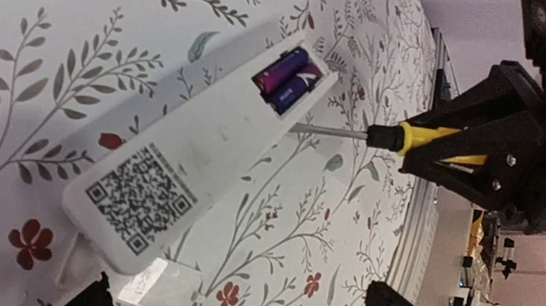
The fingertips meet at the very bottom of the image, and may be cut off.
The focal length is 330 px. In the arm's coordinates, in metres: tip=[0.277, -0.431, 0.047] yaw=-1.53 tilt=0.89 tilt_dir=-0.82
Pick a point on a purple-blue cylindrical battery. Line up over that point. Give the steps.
Purple-blue cylindrical battery: pixel (282, 71)
Spot straight below the gripper: (165, 268)
Error right in the picture ≈ 0.050 m
Error up in the picture ≈ 0.088 m
Picture right, in the arm's axes = (cos(yaw), sin(yaw)) = (cos(-1.53), sin(-1.53)) = (0.041, -0.999)
Picture up, in the arm's axes = (-sin(yaw), cos(yaw)) = (0.999, 0.041)
Move = error right × picture right + error up × picture up = 0.050 × (0.041, -0.999) + 0.088 × (0.999, 0.041) = (0.090, -0.046) m
New position = tip + move = (0.277, -0.431) + (0.090, -0.046) = (0.367, -0.477) m
Distance to move = √(0.090² + (-0.046)²) = 0.101 m
Lined up to begin with (within 0.02 m)? 0.101 ≥ 0.02, so no
